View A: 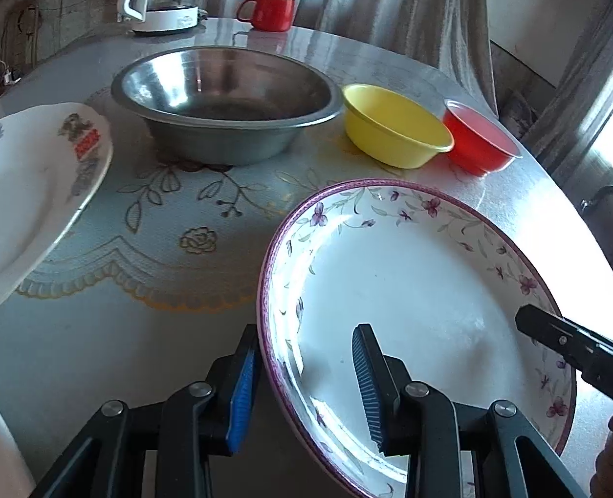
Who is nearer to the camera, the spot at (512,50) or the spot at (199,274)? spot at (199,274)
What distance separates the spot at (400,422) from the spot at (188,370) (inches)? 3.3
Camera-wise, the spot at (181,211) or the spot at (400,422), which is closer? spot at (400,422)
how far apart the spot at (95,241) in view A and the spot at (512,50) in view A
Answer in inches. 111.9
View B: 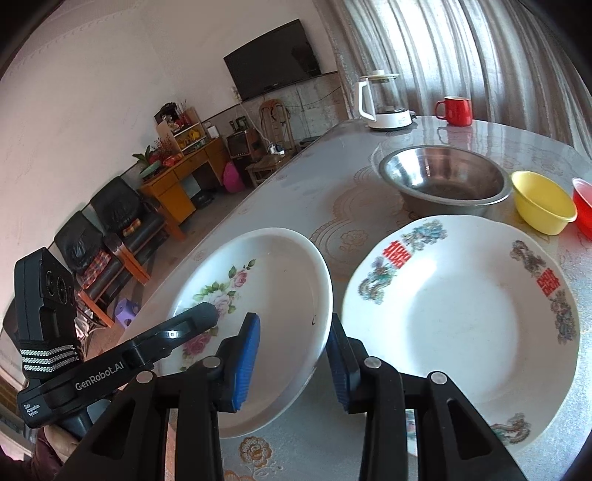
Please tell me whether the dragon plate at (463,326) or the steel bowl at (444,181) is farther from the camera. steel bowl
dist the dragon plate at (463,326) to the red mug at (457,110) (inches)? 25.4
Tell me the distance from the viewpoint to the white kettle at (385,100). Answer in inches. 18.1
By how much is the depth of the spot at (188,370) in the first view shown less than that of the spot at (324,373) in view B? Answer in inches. 1.9
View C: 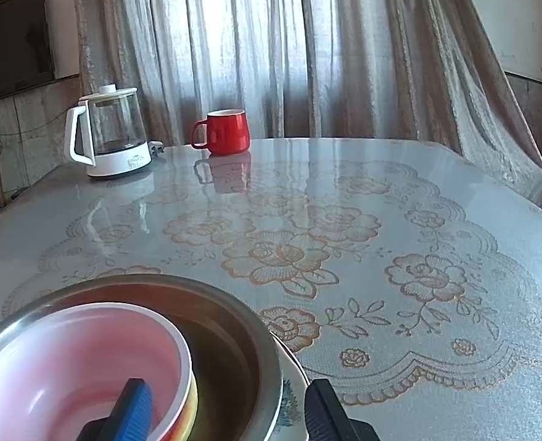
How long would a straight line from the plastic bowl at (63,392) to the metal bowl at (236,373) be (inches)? 4.0
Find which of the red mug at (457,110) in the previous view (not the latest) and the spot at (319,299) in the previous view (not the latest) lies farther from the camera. red mug at (457,110) in the previous view (not the latest)
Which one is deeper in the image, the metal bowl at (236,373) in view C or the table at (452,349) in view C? table
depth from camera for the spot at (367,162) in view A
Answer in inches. 9.4
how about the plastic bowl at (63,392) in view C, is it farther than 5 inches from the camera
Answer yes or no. Yes
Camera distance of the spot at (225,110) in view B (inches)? 88.3
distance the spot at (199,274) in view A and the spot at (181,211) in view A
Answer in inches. 1.7
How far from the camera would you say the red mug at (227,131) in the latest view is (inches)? 29.6
